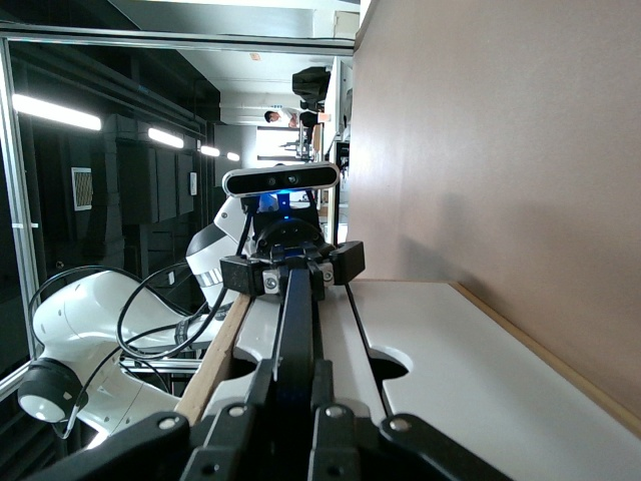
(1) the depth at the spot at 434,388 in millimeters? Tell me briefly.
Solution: It's 188 mm away.
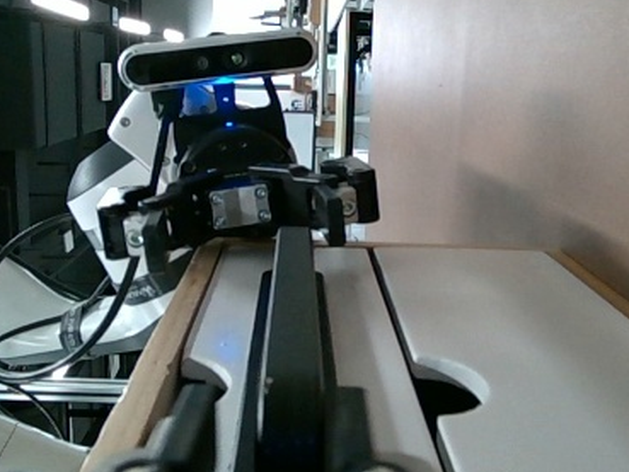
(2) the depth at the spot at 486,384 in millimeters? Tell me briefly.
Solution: It's 223 mm away.
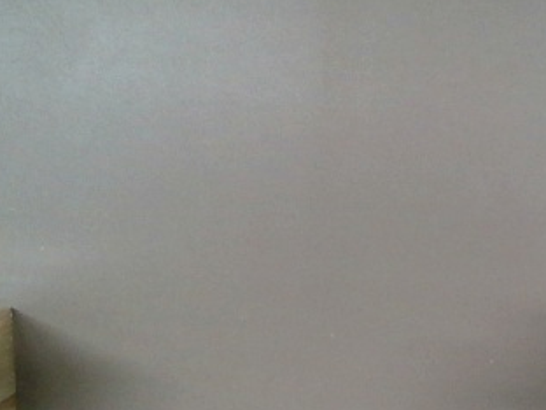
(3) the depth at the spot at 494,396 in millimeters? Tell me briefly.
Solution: It's 512 mm away.
